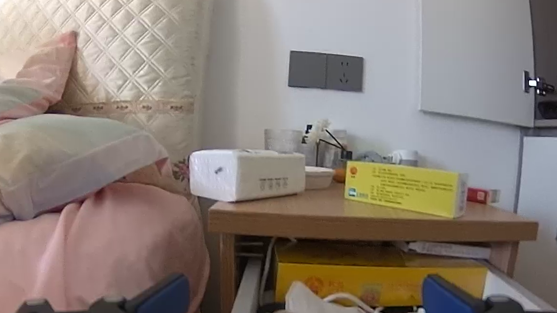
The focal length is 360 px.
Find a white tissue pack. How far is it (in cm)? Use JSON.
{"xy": [245, 175], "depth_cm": 40.8}
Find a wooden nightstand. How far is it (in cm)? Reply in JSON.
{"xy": [370, 217], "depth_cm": 37.7}
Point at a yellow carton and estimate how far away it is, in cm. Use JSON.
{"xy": [404, 188], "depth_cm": 43.0}
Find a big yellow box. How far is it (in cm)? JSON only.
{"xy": [375, 275], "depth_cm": 39.7}
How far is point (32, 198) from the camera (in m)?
0.31
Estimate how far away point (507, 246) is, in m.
0.42
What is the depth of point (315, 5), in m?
0.77
